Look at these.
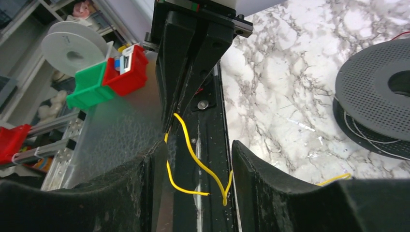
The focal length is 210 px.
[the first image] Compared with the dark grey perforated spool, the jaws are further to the left in the image.
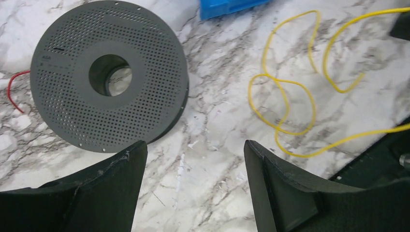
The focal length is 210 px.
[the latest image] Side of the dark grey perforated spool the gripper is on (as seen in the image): right
